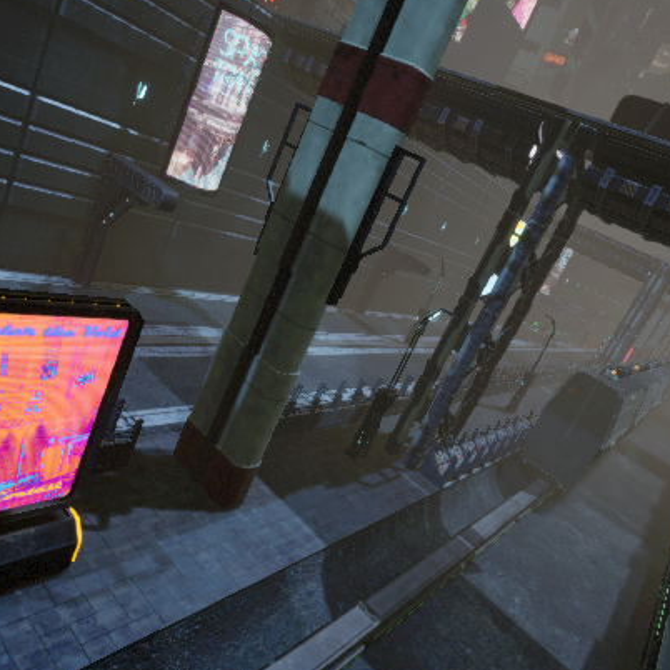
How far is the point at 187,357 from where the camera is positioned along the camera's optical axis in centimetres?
1908

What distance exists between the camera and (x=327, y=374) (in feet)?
75.2

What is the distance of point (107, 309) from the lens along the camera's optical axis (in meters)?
7.99

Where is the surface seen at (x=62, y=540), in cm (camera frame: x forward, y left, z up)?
(933, 440, -337)

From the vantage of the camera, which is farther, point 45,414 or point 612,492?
point 612,492

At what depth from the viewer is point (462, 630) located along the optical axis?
13509 millimetres

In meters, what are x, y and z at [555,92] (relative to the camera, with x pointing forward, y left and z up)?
(73.99, -32.15, 35.15)

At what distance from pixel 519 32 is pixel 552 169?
44452 mm

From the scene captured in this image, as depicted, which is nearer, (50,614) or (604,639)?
(50,614)

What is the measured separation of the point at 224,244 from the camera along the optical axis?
25247mm

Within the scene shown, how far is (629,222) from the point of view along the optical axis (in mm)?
14452

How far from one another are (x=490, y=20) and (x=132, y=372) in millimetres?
47473

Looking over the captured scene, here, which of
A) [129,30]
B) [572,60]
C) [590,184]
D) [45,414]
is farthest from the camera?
[572,60]

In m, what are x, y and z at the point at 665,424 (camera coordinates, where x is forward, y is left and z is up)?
(51.43, -34.20, -9.19)

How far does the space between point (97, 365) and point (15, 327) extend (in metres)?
2.56

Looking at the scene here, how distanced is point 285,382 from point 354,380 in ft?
39.4

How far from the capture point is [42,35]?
55.7 ft

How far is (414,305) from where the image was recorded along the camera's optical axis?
41258 millimetres

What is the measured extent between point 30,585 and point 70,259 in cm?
1445

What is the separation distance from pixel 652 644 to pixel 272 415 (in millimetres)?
10549

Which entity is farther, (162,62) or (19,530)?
(162,62)

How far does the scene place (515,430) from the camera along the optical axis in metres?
23.2

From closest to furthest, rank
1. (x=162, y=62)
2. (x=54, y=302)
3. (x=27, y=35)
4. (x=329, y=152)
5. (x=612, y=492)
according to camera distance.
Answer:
(x=54, y=302)
(x=329, y=152)
(x=27, y=35)
(x=162, y=62)
(x=612, y=492)
